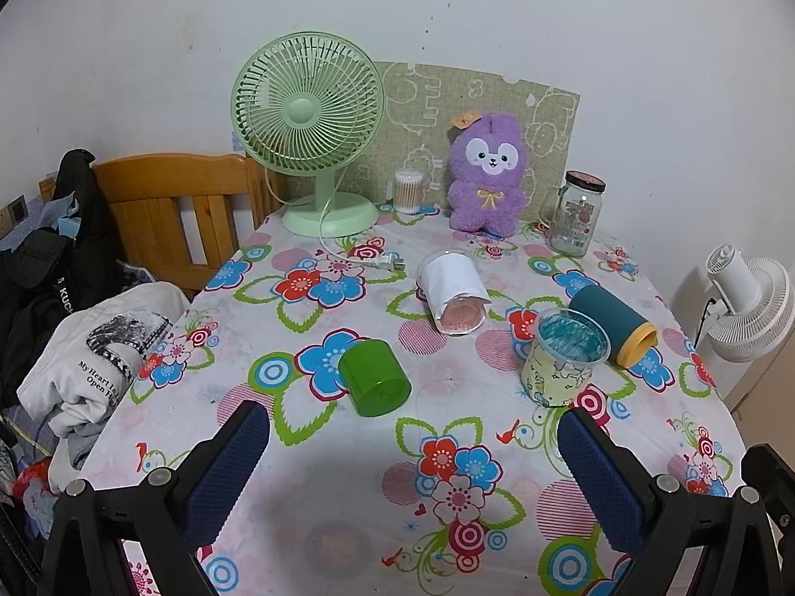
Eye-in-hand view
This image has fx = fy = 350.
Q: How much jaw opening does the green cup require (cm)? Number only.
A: 4.7
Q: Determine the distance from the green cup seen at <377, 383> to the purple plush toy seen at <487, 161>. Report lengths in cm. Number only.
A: 44.4
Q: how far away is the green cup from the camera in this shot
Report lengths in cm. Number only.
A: 26.9
